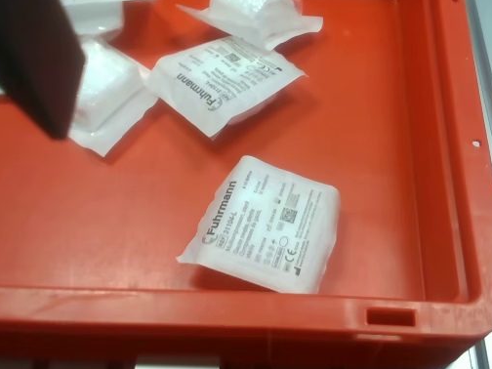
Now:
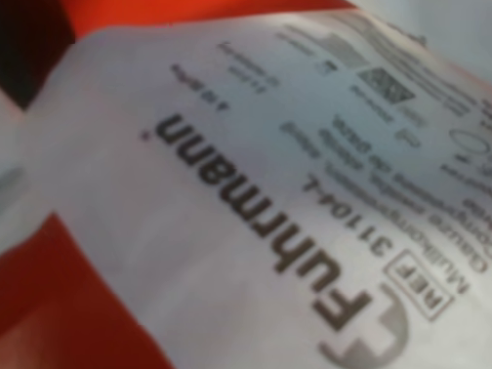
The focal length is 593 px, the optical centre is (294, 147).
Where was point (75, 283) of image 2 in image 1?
[163, 119]
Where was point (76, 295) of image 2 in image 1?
[164, 121]
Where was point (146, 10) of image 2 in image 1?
[165, 37]
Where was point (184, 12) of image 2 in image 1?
[178, 37]
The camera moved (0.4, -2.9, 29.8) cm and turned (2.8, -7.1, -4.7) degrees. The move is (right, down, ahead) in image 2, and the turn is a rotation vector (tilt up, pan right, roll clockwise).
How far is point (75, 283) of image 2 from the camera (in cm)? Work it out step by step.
Same point in image 1: (163, 119)
Lens distortion: small
Corrected for the turn = (163, 119) rotated by (-2.8, 7.1, 4.7) degrees = (240, 141)
Parallax in x = 240 − 75 = 165 px
Pixels from centre = 240 − 294 = -54 px
Depth = (focal length × move right − pixels from centre × move ahead) ÷ parallax = (593 × 0.4 − (-54) × 29.8) ÷ 165 = (237.2 − (-1609.2)) ÷ 165 = 1846.4 ÷ 165 = 11.2 cm
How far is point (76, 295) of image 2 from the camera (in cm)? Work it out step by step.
Same point in image 1: (164, 121)
Lens distortion: small
Corrected for the turn = (164, 121) rotated by (-2.8, 7.1, 4.7) degrees = (241, 143)
Parallax in x = 241 − 76 = 165 px
Pixels from centre = 241 − 294 = -53 px
Depth = (focal length × move right − pixels from centre × move ahead) ÷ parallax = (593 × 0.4 − (-53) × 29.8) ÷ 165 = (237.2 − (-1579.4)) ÷ 165 = 1816.6 ÷ 165 = 11.0 cm
